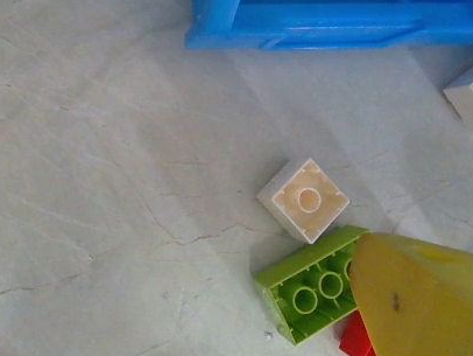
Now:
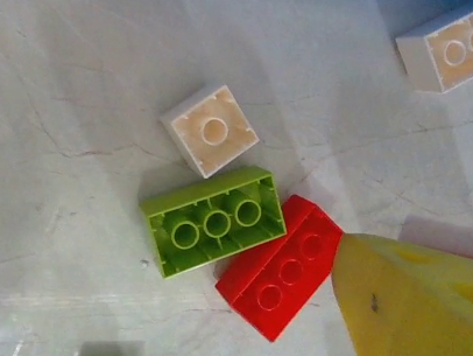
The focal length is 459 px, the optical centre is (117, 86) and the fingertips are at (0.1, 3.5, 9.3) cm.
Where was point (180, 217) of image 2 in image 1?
[296, 284]
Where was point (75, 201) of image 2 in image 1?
[195, 284]
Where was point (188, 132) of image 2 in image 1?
[286, 205]
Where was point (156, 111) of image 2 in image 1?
[251, 190]
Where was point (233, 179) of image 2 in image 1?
[334, 240]
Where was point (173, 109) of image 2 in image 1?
[265, 186]
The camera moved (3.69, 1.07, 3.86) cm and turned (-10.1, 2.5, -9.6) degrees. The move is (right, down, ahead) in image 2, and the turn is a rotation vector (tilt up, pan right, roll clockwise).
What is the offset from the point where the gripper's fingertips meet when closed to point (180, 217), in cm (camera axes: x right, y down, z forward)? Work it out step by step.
Match in image 1: (296, 284)
Lens distortion: small
With the camera's turn undone = (296, 284) rotated by (10.1, -2.5, 9.6) degrees = (237, 215)
Disparity in x = 237 - 180 = 57 px
Pixels from centre = 237 - 117 = 120 px
Depth = (focal length × move right - pixels from centre × move ahead) / disparity = (459 × 3.69 - 120 × 3.86) / 57 = (1693.71 - 463.2) / 57 = 1230.51 / 57 = 21.6 cm
Right of the camera = (x - centre x) × depth / focal length = (180 - 117) × 21.6 / 459 = 3.0 cm
Down from the camera = (y - centre y) × depth / focal length = (217 - 86) × 21.6 / 459 = 6.2 cm
From the fingertips = (right, down, depth) - fingertips = (3.0, 6.2, 21.6) - (0.1, 3.5, 9.3) = (2.9, 2.7, 12.3) cm
Between the fingers? no
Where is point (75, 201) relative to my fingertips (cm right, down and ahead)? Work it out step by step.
Match in image 1: (195, 284)
Lens distortion: small
With the camera's turn undone = (195, 284) rotated by (10.1, -2.5, 9.6) degrees = (145, 201)
Disparity in x = 145 - 75 = 70 px
Pixels from centre = 145 - 117 = 28 px
Depth = (focal length × move right - pixels from centre × move ahead) / disparity = (459 × 3.69 - 28 × 3.86) / 70 = (1693.71 - 108.08) / 70 = 1585.63 / 70 = 22.7 cm
Right of the camera = (x - centre x) × depth / focal length = (75 - 117) × 22.7 / 459 = -2.1 cm
Down from the camera = (y - centre y) × depth / focal length = (201 - 86) × 22.7 / 459 = 5.7 cm
From the fingertips = (right, down, depth) - fingertips = (-2.1, 5.7, 22.7) - (0.1, 3.5, 9.3) = (-2.2, 2.2, 13.4) cm
Between the fingers? no
